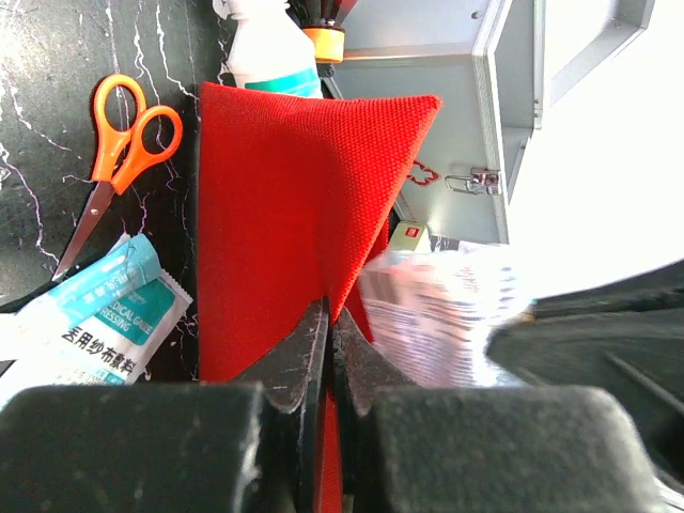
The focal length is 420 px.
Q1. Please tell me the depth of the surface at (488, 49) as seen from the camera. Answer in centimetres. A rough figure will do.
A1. 22cm

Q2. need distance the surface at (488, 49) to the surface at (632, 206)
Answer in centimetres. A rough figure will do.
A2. 54cm

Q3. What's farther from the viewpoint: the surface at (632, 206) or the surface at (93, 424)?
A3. the surface at (632, 206)

